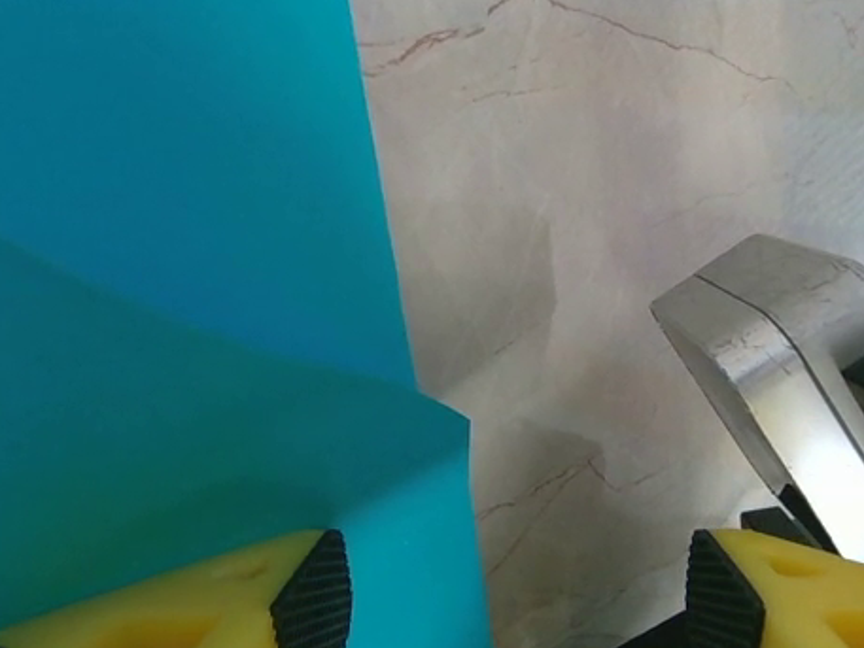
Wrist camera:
- Measure how far the blue paper at (165, 359) is from the gripper's fingertips.
- Around 4.9 centimetres to the blue paper at (165, 359).
